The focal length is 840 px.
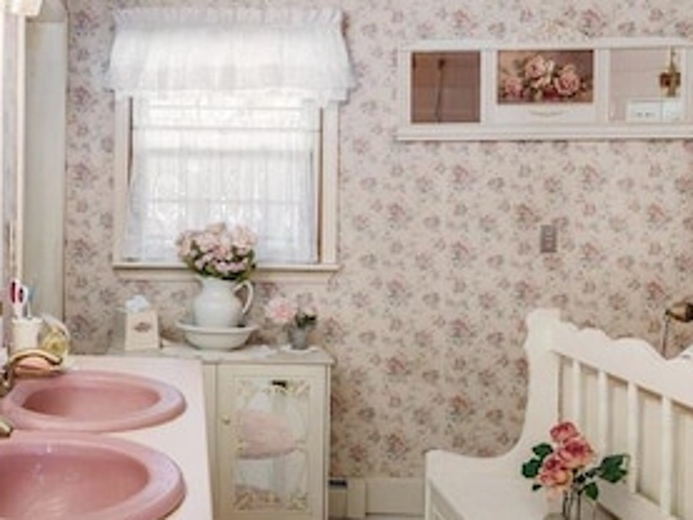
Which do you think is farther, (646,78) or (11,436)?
(646,78)

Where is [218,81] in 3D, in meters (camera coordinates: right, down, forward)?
(-0.54, -0.76, 3.46)

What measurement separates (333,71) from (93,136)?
1.07 metres

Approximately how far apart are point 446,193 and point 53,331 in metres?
1.99

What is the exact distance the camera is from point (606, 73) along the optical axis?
12.6 ft

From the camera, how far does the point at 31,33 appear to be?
3173 millimetres

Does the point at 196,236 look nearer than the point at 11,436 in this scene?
No

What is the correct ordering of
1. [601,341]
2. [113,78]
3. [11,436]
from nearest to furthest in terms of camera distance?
1. [11,436]
2. [601,341]
3. [113,78]

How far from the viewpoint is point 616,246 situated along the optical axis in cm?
393

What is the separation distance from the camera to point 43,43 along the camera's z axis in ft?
10.7

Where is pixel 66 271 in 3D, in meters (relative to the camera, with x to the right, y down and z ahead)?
(-1.20, 0.06, 3.47)

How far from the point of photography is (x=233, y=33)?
3.48 meters

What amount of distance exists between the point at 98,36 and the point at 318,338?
1.62 metres

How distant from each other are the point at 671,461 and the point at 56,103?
2.44m

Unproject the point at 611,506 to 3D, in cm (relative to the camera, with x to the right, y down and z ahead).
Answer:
(68, 64, 253)

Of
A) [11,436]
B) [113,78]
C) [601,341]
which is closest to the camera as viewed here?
[11,436]

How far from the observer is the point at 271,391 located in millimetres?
3320

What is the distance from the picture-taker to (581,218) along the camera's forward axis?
3890 millimetres

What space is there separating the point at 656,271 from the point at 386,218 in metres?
1.16

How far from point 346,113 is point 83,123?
1140 millimetres

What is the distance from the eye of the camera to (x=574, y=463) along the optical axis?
7.83ft

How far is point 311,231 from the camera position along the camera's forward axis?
145 inches

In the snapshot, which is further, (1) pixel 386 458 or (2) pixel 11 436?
(1) pixel 386 458
